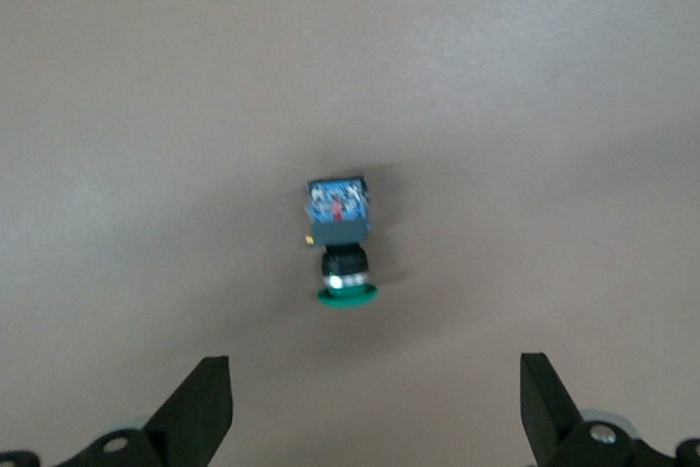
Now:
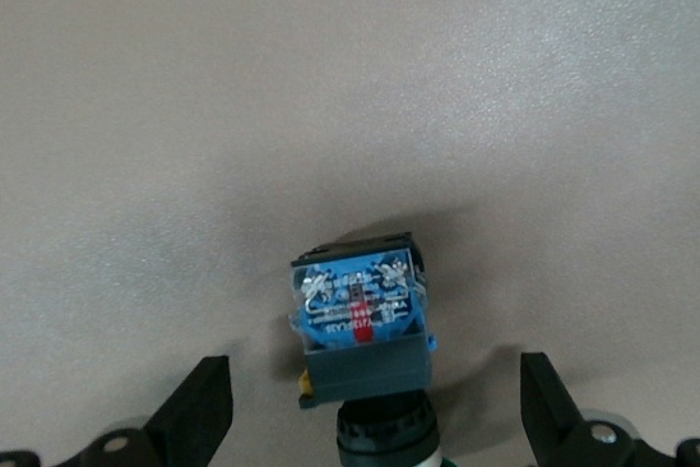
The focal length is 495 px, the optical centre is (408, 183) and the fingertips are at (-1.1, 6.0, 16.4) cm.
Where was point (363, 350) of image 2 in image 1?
[336, 223]
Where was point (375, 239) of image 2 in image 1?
[346, 176]
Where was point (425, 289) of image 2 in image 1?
[366, 199]
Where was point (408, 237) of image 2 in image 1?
[361, 176]
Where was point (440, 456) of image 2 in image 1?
[367, 276]
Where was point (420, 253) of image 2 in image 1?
[365, 183]
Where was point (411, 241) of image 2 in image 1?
[362, 177]
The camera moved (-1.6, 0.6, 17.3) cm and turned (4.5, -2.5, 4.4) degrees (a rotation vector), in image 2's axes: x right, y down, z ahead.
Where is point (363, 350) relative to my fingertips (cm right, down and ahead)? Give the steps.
Same point in image 1: (336, 223)
Lens distortion: small
Corrected for the turn = (336, 223) rotated by (-4.5, 2.5, -4.4) degrees = (362, 267)
Parallax in y = 267 - 350 = -83 px
Pixels from centre = 267 - 183 = 84 px
Depth = (focal length * move down - pixels from centre * move ahead) / parallax = (495 * 0.6 - 84 * 17.3) / (-83) = (297 - 1453.2) / (-83) = -1156.2 / (-83) = 13.9 cm
Right of the camera = (x - centre x) * depth / focal length = (363 - 408) * 13.9 / 495 = -1.3 cm
Down from the camera = (y - centre y) * depth / focal length = (350 - 183) * 13.9 / 495 = 4.7 cm
Offset = (right, down, depth) - fingertips = (-1.3, 4.7, 13.9) - (-1.1, 6.0, 16.4) = (-0.2, -1.3, -2.5) cm
Between the fingers? maybe
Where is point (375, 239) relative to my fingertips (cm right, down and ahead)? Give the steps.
Same point in image 1: (346, 176)
Lens distortion: small
Corrected for the turn = (346, 176) rotated by (-4.5, 2.5, -4.4) degrees = (369, 219)
Parallax in y = 219 - 239 = -20 px
Pixels from centre = 219 - 183 = 36 px
Depth = (focal length * move down - pixels from centre * move ahead) / parallax = (495 * 0.6 - 36 * 17.3) / (-20) = (297 - 622.8) / (-20) = -325.8 / (-20) = 16.3 cm
Right of the camera = (x - centre x) * depth / focal length = (375 - 408) * 16.3 / 495 = -1.1 cm
Down from the camera = (y - centre y) * depth / focal length = (239 - 183) * 16.3 / 495 = 1.8 cm
Offset = (right, down, depth) - fingertips = (-1.1, 1.8, 16.3) - (-1.1, 6.0, 16.4) = (0.0, -4.2, -0.1) cm
Between the fingers? no
